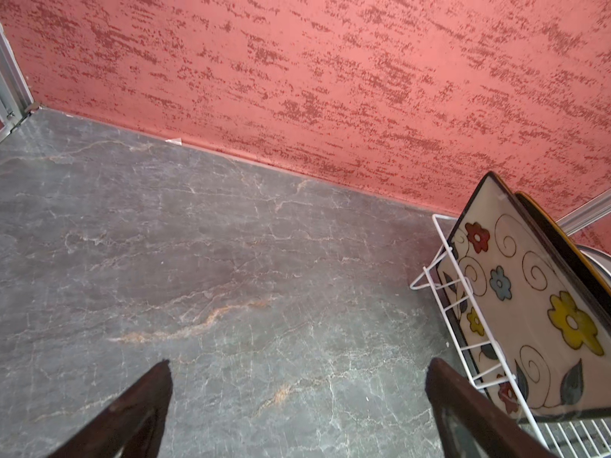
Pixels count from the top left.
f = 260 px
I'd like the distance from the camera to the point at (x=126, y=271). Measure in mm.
297 mm.
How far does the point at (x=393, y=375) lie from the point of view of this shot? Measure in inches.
13.5 in.
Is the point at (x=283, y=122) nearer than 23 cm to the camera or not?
Nope.
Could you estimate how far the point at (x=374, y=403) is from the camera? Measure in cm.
31.4 cm.
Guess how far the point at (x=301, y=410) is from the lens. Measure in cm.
28.2 cm.
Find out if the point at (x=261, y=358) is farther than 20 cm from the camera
Yep.
